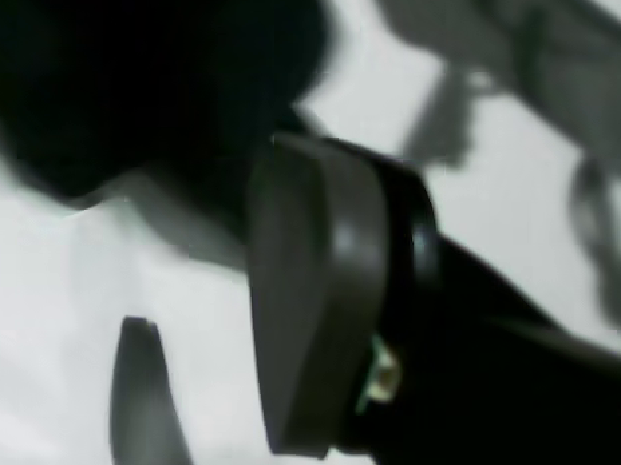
please estimate depth for the surface at (105, 201)
A: 13.0 cm
B: 18.4 cm
C: 26.2 cm
D: 9.1 cm
=> B
I want to know how far the surface at (90, 460) is from the camera.
A: 16.6 cm
B: 8.6 cm
=> A
what depth is the surface at (181, 223) at
A: 30.7 cm
B: 19.0 cm
C: 11.7 cm
D: 7.2 cm
=> B
From the camera's point of view, is the surface at (99, 157) more than 8.7 cm away?
A: Yes
B: No
=> A
